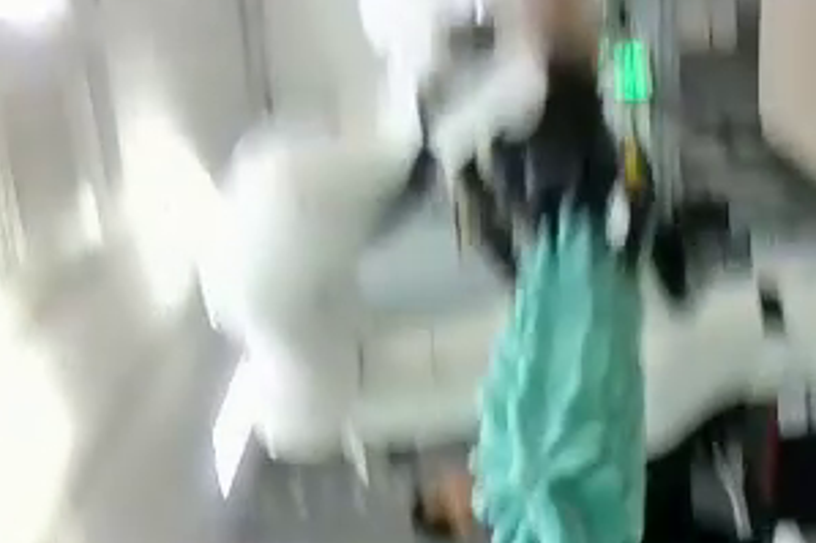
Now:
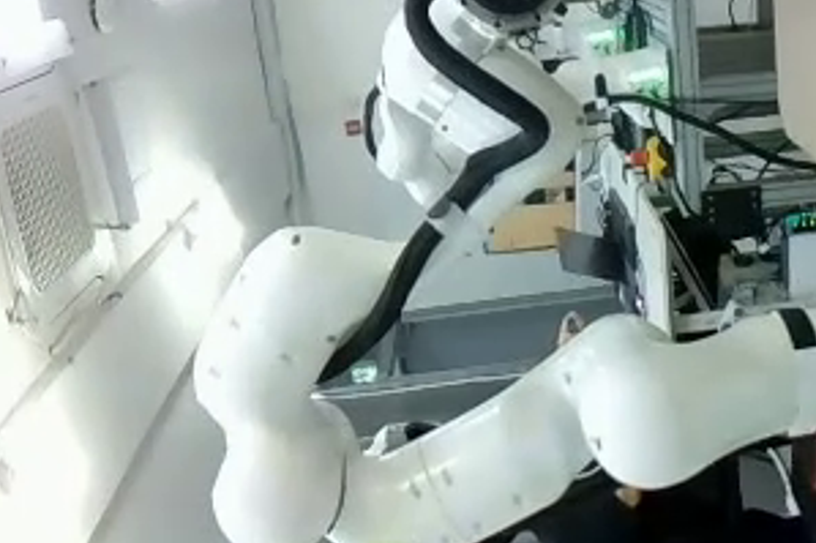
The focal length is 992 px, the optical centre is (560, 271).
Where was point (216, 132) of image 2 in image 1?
[202, 114]
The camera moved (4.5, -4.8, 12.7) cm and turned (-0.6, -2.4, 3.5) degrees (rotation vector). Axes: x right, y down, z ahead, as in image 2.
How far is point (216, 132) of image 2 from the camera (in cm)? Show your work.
Match in image 1: (202, 114)
Lens distortion: too large to triangulate
Depth ≈ 454.5 cm
